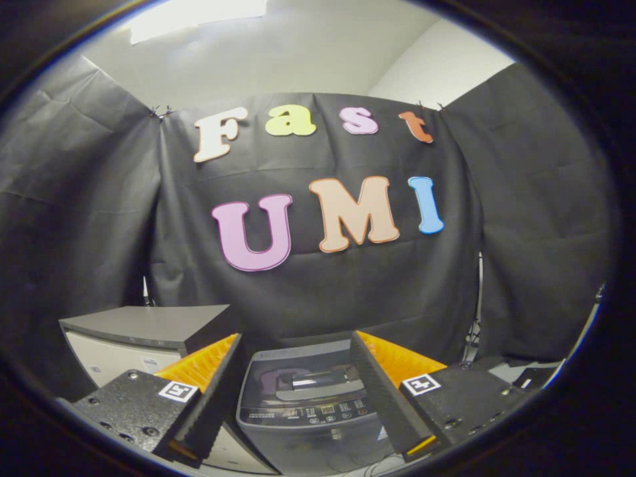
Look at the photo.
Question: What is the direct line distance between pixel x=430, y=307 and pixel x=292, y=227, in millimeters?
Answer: ~704 millimeters

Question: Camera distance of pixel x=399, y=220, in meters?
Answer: Estimated at 0.831 meters.

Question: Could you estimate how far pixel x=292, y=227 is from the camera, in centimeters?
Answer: I'd say 76.5 centimeters.

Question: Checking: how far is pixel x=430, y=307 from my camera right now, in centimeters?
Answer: About 81.4 centimeters from the camera.

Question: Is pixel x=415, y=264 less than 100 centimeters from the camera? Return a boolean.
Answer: true

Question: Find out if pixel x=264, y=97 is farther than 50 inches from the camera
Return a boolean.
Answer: false

